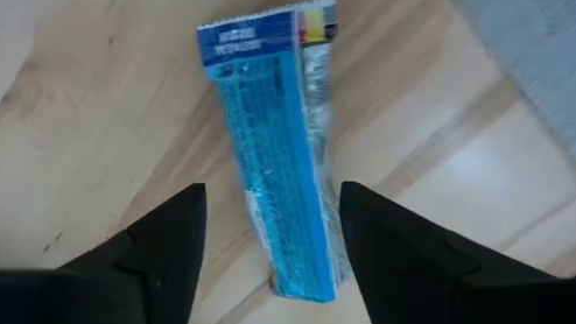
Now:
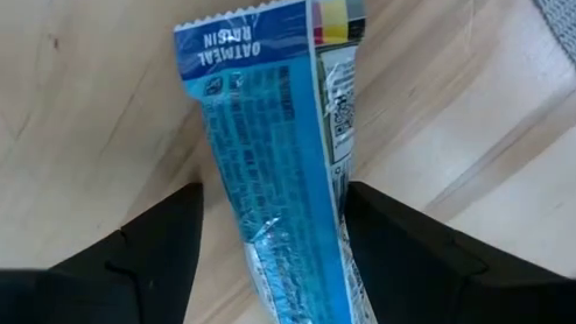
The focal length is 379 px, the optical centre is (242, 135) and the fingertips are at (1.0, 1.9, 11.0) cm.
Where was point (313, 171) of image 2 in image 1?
[297, 134]
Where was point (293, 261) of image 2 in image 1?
[283, 204]
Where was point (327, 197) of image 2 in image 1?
[308, 154]
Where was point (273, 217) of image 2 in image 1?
[268, 168]
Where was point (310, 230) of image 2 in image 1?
[295, 179]
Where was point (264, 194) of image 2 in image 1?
[262, 151]
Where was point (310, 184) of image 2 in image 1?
[295, 143]
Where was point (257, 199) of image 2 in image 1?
[256, 154]
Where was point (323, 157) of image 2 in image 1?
[304, 124]
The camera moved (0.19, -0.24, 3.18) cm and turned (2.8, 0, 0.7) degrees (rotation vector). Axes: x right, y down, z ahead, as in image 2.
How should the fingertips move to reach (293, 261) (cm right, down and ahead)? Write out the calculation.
Match in image 1: (283, 204)
Lens distortion: small
With the camera's turn undone = (283, 204) rotated by (-2.8, 0, -0.7) degrees = (284, 223)
Parallax in y = 223 − 261 = -38 px
Pixels from centre = 223 − 135 = 88 px
Depth = (focal length × move down − pixels from centre × move ahead) / parallax = (379 × (-0.24) − 88 × 3.18) / (-38) = (-90.96 − 279.84) / (-38) = -370.8 / (-38) = 9.8 cm
Right of the camera = (x − centre x) × depth / focal length = (293 − 242) × 9.8 / 379 = 1.3 cm
Down from the camera = (y − centre y) × depth / focal length = (261 − 135) × 9.8 / 379 = 3.3 cm
Offset = (right, down, depth) − fingertips = (1.3, 3.3, 9.8) − (1.0, 1.9, 11.0) = (0.3, 1.4, -1.2) cm
Is that point where the fingertips would close? yes
